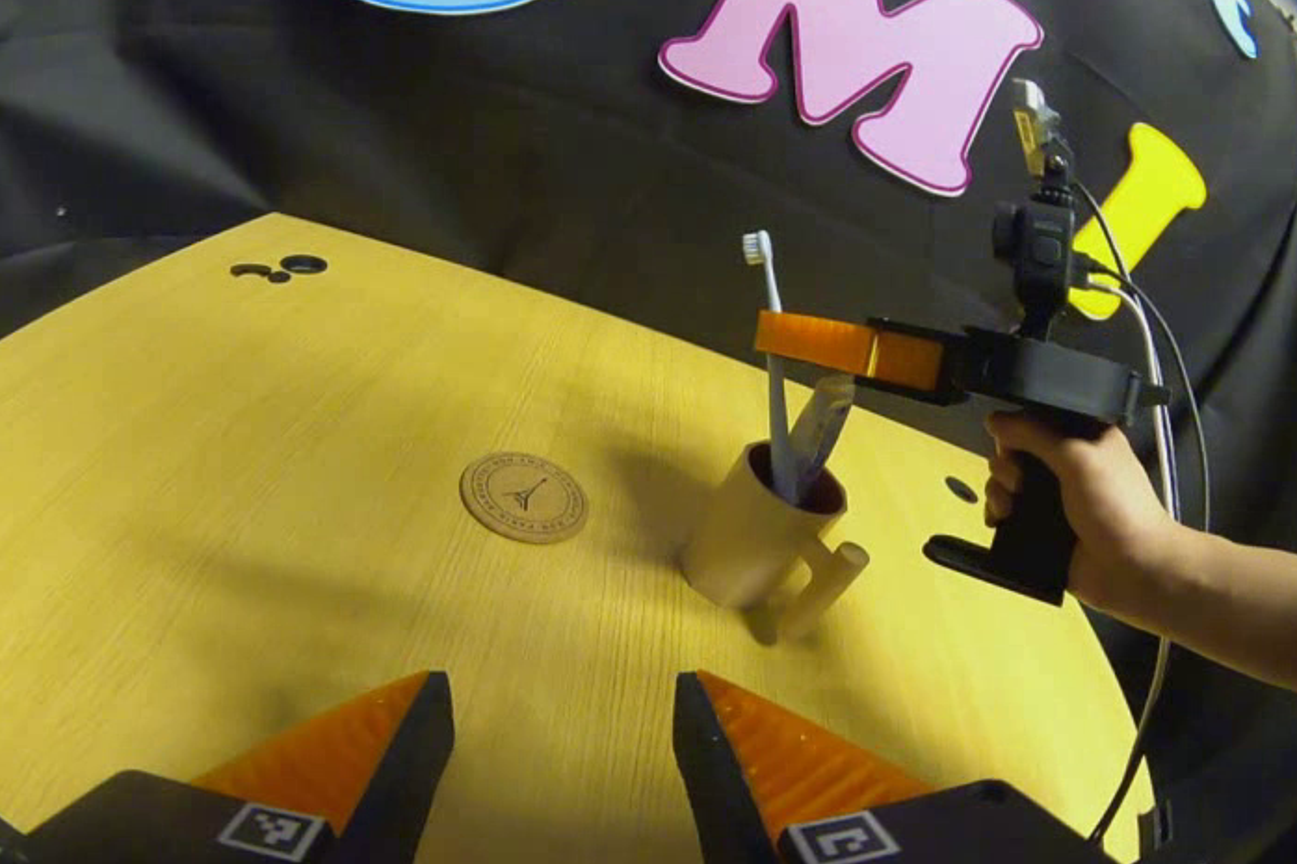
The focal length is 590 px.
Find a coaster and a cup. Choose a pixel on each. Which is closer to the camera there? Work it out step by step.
Coaster: pixel (523, 497), depth ≈ 39.9 cm
Cup: pixel (751, 541), depth ≈ 34.1 cm
Comparison: 34.1 < 39.9
Answer: cup
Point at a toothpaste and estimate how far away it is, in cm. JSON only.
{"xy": [820, 411], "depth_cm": 31.6}
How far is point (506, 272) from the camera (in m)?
0.699
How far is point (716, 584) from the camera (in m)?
0.365
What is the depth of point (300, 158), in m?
0.590
